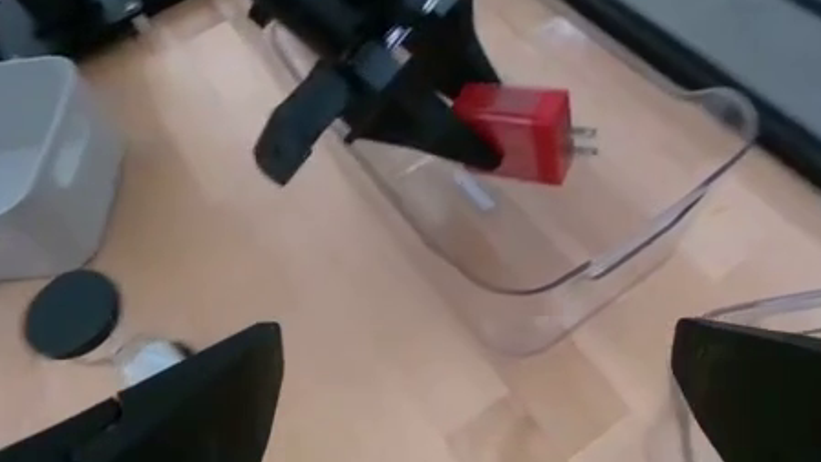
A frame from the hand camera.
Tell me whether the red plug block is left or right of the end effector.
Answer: Right
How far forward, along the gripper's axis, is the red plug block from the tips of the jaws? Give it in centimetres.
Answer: 19.6 centimeters
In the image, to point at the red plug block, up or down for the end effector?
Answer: Up
